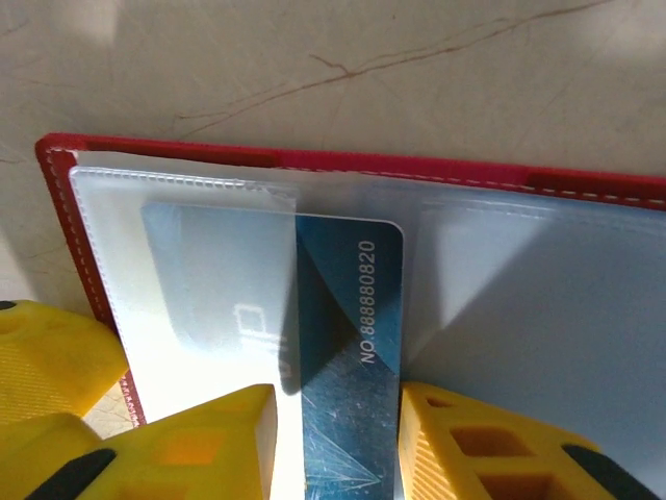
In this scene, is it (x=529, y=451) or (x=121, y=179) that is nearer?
(x=529, y=451)

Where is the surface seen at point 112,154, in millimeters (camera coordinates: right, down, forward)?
(-45, -20, 84)

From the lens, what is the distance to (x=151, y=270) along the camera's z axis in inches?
3.60

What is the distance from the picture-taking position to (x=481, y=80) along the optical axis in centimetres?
6.6

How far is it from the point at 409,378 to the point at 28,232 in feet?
0.36

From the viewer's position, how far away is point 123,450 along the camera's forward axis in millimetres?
64

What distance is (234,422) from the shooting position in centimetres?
7.3

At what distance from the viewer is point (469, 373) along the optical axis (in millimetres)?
85

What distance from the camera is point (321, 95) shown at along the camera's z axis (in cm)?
7.4

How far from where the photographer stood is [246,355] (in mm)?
94

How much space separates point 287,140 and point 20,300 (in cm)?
10.1

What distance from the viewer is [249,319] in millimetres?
88

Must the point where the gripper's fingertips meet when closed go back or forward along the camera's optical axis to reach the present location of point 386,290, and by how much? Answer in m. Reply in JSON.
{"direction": "back", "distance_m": 0.019}

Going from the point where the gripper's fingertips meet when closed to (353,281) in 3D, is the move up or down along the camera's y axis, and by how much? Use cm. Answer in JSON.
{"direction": "up", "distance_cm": 3.0}

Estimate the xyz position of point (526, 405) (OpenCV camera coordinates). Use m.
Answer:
(0.041, 0.032, 0.085)

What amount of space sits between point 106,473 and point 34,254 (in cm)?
8.5

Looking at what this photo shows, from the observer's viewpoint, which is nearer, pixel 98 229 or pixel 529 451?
pixel 529 451

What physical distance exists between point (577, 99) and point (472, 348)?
4.8 cm

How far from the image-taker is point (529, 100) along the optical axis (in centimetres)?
6.5

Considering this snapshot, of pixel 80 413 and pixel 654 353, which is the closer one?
pixel 654 353

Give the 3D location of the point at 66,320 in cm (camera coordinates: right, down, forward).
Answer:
(-7.3, 1.9, 11.3)

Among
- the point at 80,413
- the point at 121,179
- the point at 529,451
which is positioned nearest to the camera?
the point at 529,451

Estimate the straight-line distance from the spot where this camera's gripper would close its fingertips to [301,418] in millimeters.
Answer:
11

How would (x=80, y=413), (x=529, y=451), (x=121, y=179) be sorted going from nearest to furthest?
(x=529, y=451) → (x=121, y=179) → (x=80, y=413)

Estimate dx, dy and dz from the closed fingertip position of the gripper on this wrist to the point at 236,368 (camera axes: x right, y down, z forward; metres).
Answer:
(-0.023, -0.007, 0.004)
